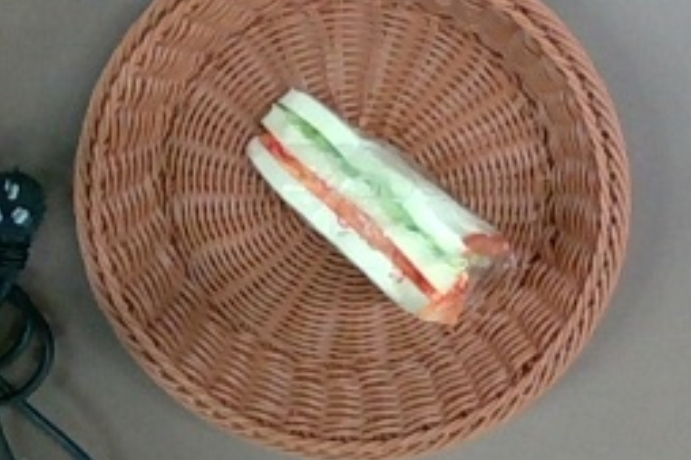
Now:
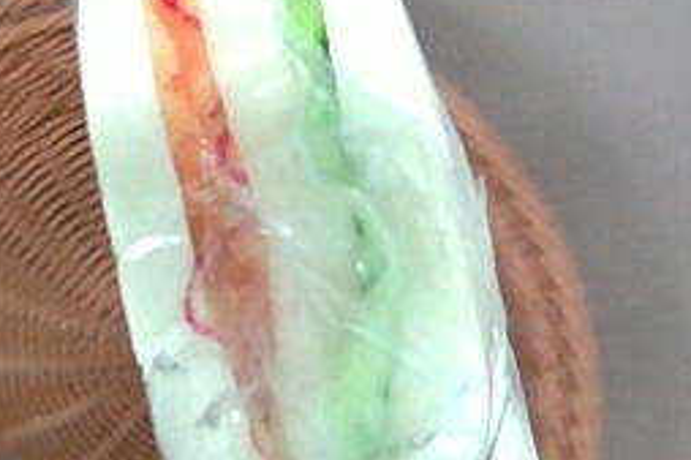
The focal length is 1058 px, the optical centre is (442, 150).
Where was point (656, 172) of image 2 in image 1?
[655, 72]
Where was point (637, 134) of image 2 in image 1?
[645, 47]
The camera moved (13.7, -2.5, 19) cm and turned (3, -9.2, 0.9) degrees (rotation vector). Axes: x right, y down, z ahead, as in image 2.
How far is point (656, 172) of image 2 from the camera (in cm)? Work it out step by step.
Match in image 1: (655, 72)
Lens distortion: small
With the camera's turn undone = (655, 72) rotated by (-3, 9.2, -0.9) degrees = (838, 120)
Parallax in x = 838 − 656 = 182 px
Pixels from centre = 838 − 442 = 396 px
Depth = (focal length × move right − pixels from centre × move ahead) / parallax = (1058 × 13.7 − 396 × 19) / 182 = (14494.6 − 7524) / 182 = 6970.6 / 182 = 38.3 cm
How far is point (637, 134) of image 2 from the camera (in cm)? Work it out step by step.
Match in image 1: (645, 47)
Lens distortion: small
With the camera's turn undone = (645, 47) rotated by (-3, 9.2, -0.9) degrees = (826, 95)
Parallax in x = 826 − 637 = 189 px
Pixels from centre = 826 − 442 = 384 px
Depth = (focal length × move right − pixels from centre × move ahead) / parallax = (1058 × 13.7 − 384 × 19) / 189 = (14494.6 − 7296) / 189 = 7198.6 / 189 = 38.1 cm
